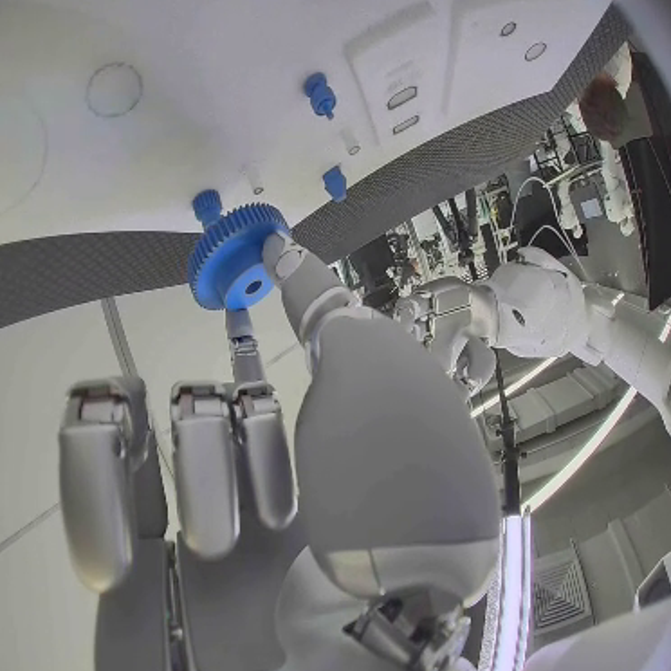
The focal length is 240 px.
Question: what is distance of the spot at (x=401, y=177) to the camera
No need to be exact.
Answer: 32 cm.

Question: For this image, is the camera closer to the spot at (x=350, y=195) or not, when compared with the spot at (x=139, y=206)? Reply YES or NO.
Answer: NO.

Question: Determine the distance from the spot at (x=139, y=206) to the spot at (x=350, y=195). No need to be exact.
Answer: 26 cm.

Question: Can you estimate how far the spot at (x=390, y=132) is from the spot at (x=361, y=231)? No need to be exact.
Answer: 32 cm.

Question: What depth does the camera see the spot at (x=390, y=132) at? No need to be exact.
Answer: 19 cm.

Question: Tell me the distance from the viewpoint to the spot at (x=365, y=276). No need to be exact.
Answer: 179 cm.

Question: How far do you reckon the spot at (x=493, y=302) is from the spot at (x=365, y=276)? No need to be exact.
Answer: 158 cm.

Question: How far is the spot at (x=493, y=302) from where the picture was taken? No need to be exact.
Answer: 25 cm.

